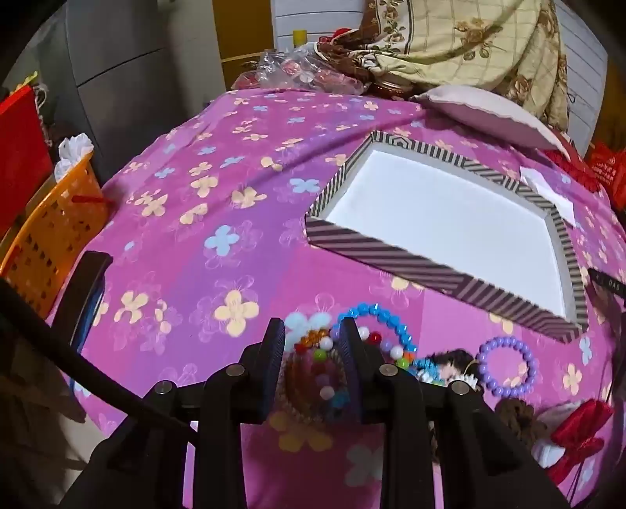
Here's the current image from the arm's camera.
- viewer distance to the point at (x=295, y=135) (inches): 15.9
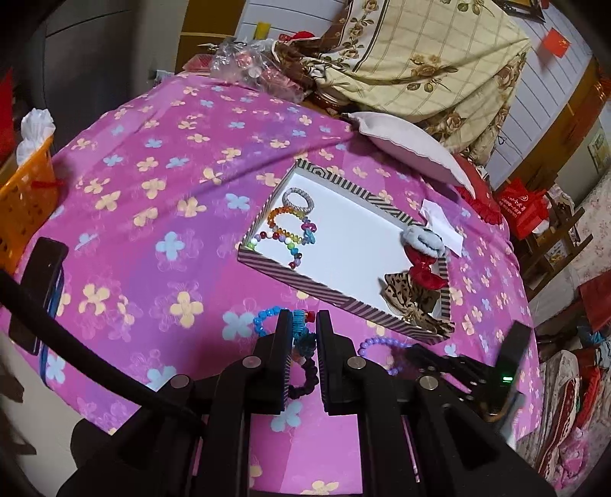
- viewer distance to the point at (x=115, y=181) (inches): 11.2
